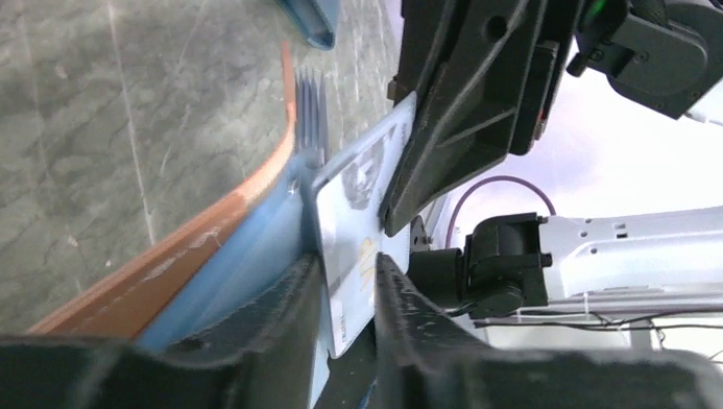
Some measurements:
What's the depth to the grey-white card at [363, 195]?
Answer:
It's roughly 15.1 cm from the lens.
What's the depth to point [633, 104]?
Answer:
It's roughly 59.1 cm from the lens.
What's the depth to point [521, 238]?
Answer:
It's roughly 41.5 cm from the lens.
What's the depth to point [420, 102]?
Answer:
It's roughly 16.6 cm from the lens.
What's the depth to point [425, 304]?
Answer:
It's roughly 9.8 cm from the lens.
What's the depth to point [154, 95]?
Answer:
It's roughly 22.4 cm from the lens.
